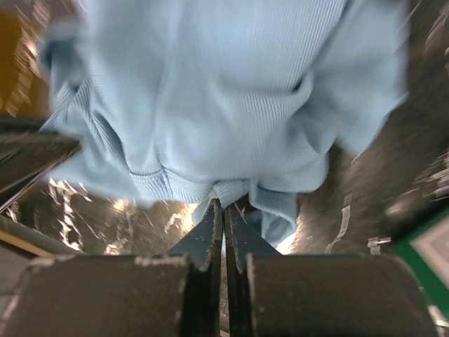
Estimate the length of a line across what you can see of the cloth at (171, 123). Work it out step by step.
True size ≈ 22.5 cm
Edges: (45, 123), (384, 123)
Apparent size = 384 - 45 = 339 px
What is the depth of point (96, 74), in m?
0.17
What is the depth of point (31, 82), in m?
0.28
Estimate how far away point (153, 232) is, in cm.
26.6
